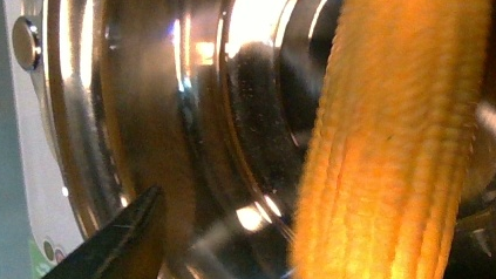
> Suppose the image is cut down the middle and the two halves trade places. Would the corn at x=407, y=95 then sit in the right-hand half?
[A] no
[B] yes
[A] no
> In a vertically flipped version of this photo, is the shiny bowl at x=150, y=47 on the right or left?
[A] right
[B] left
[B] left
